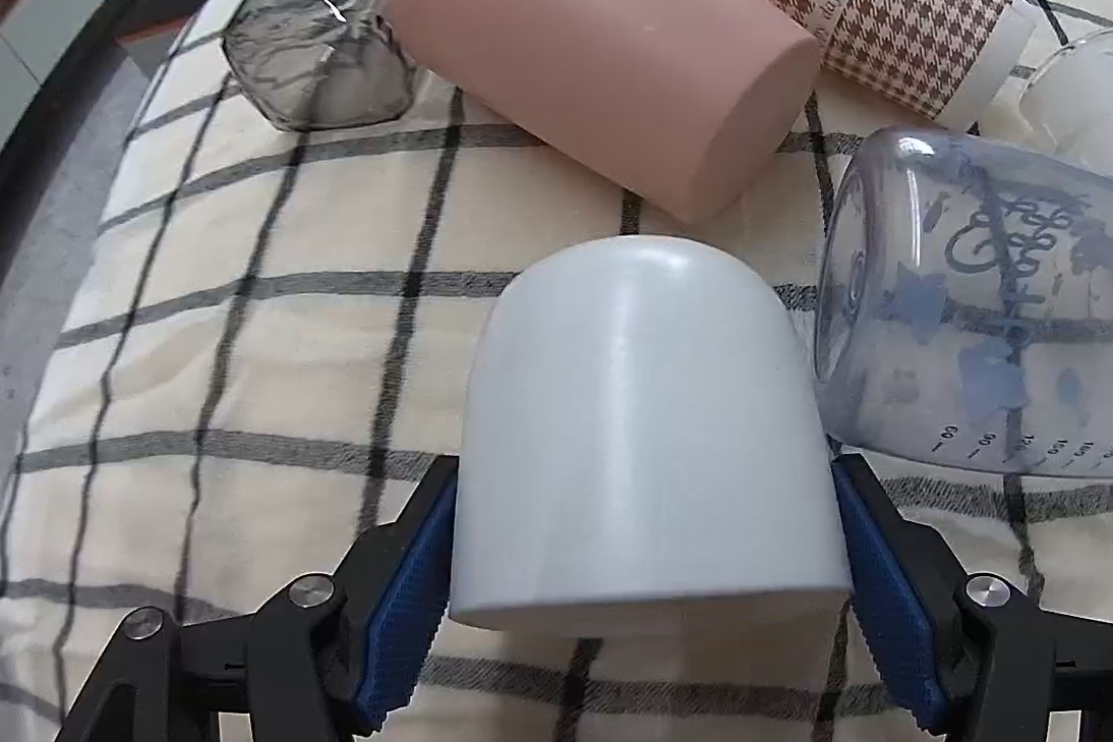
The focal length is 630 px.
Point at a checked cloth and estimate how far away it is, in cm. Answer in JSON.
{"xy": [251, 384], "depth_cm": 15.8}
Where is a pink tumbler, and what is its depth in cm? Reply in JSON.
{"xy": [550, 2], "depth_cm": 13.8}
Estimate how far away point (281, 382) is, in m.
0.16
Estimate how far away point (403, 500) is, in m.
0.14
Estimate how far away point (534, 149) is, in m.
0.19
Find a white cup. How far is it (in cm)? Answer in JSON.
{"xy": [647, 461], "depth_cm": 8.5}
